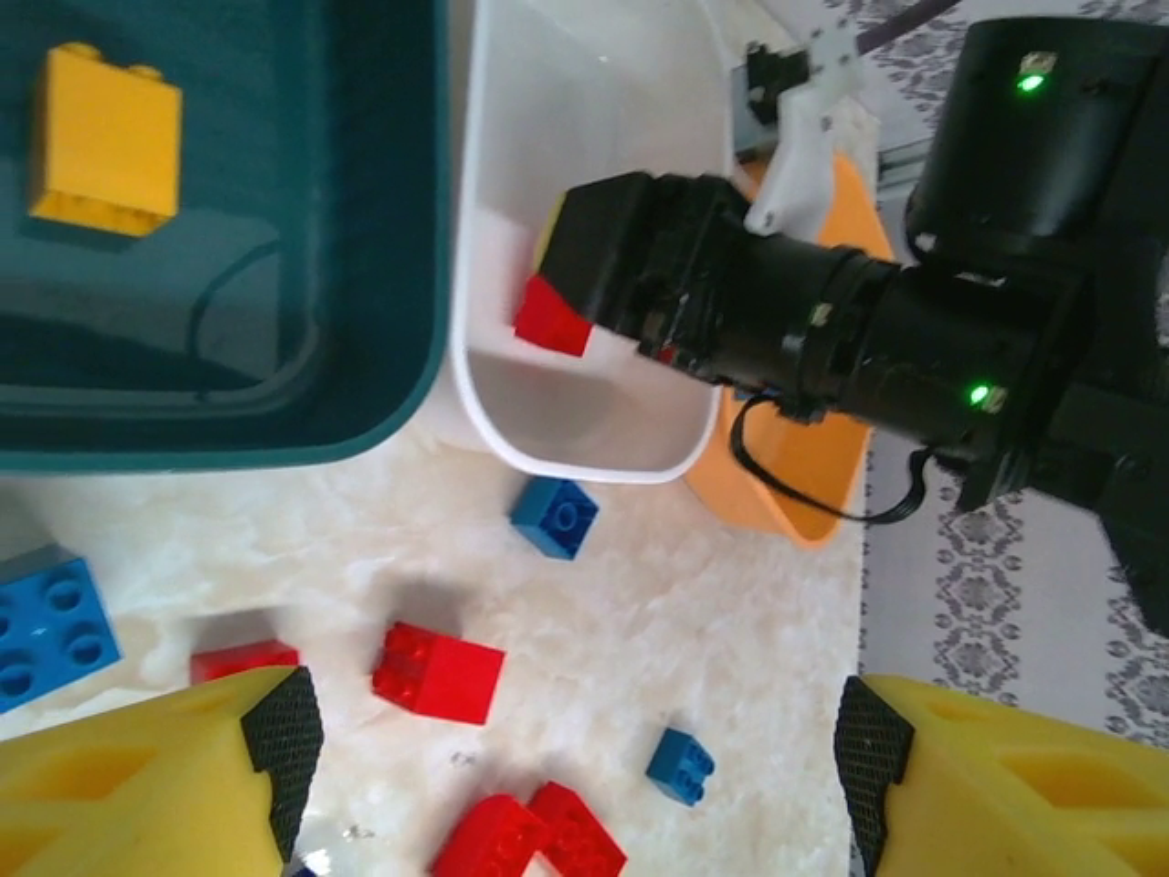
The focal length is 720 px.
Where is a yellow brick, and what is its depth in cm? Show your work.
Pixel: (106, 126)
Opposite edges: (101, 228), (112, 66)
Size in pixels = sqrt((112 - 101)^2 + (228 - 66)^2) = 162 px
Physical size ≈ 4.6 cm
Depth = focal length * physical size / size in pixels = 720 * 4.6 / 162 = 20.4 cm
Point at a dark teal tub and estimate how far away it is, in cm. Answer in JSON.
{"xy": [269, 329], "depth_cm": 26.3}
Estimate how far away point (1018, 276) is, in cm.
21.1
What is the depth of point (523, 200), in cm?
35.2
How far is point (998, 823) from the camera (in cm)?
6.1
